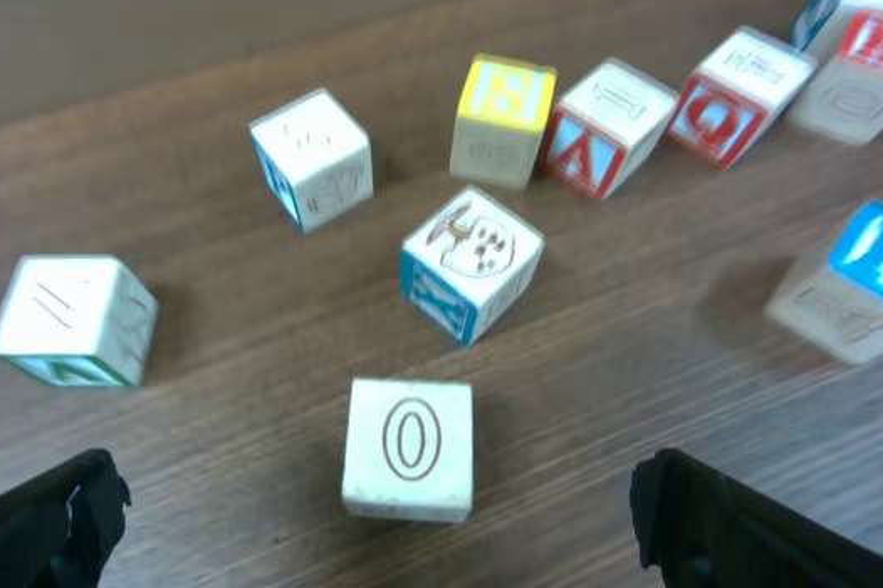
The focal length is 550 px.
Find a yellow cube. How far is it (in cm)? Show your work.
Location: (507, 98)
Opposite edges: (490, 182), (514, 61)
Apparent size = √((514 - 490)² + (182 - 61)²) = 123 px
Physical size ≈ 4.2 cm
Distance from the camera = focal length × physical size / apparent size = 550 × 4.2 / 123 = 18.8 cm
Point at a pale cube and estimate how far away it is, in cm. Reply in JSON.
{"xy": [74, 325], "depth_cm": 15.2}
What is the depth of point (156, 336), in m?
0.184
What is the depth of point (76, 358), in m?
0.151
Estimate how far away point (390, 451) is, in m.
0.133
